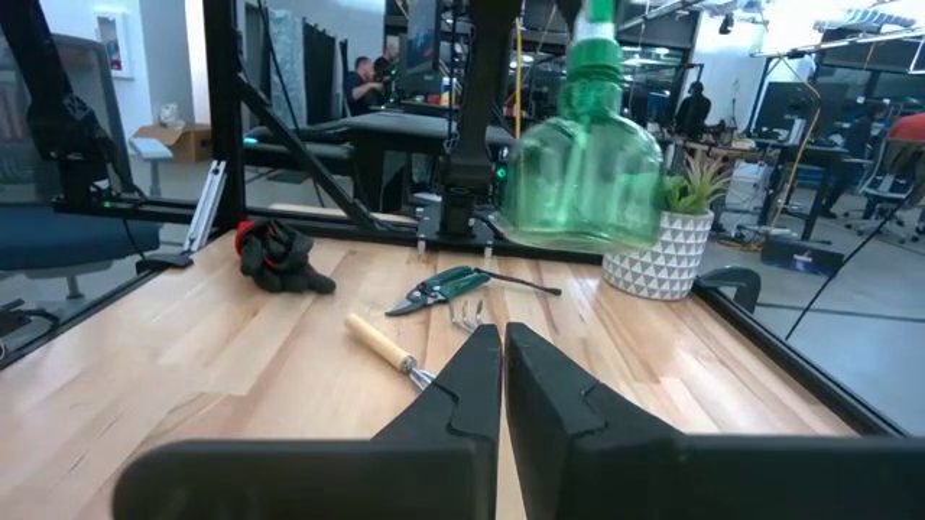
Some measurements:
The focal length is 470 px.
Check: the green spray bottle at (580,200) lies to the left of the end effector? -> No
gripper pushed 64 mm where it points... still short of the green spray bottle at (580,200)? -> Yes
